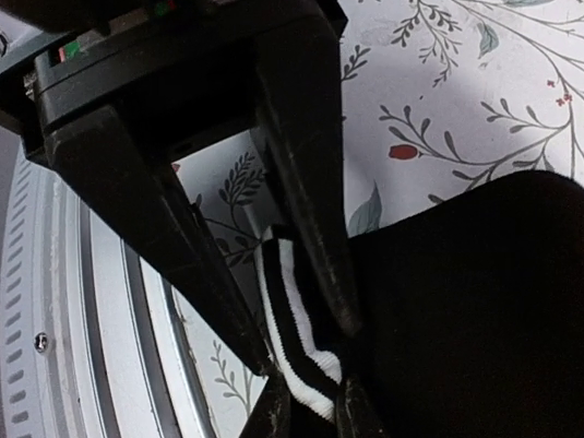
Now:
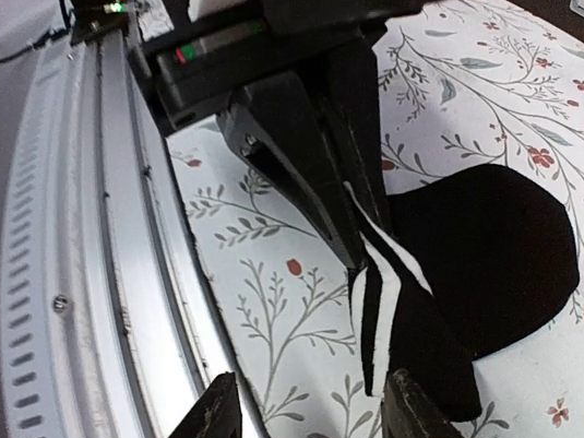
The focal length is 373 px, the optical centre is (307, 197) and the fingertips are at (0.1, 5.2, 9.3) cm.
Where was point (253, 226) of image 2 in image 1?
[232, 250]
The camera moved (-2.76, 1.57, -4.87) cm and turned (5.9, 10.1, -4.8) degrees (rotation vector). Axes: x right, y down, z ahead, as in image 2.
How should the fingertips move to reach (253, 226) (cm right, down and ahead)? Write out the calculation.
Match in image 1: (232, 250)
Lens distortion: small
Without the rotation = (232, 250) rotated by (-5.9, -10.1, 4.8) degrees = (152, 284)
Parallax in x = 152 - 253 = -101 px
Pixels from centre = 152 - 307 = -155 px
Depth = (focal length × move right - pixels from centre × move ahead) / parallax = (373 × (-2.76) - (-155) × (-4.87)) / (-101) = (-1029.48 - 754.85) / (-101) = -1784.33 / (-101) = 17.7 cm
Right of the camera = (x - centre x) × depth / focal length = (253 - 307) × 17.7 / 373 = -2.6 cm
Down from the camera = (y - centre y) × depth / focal length = (226 - 197) × 17.7 / 373 = 1.4 cm
From the fingertips = (right, down, depth) - fingertips = (-2.6, 1.4, 17.7) - (0.1, 5.2, 9.3) = (-2.7, -3.8, 8.4) cm
If I closed now, would that point be between the fingertips? no
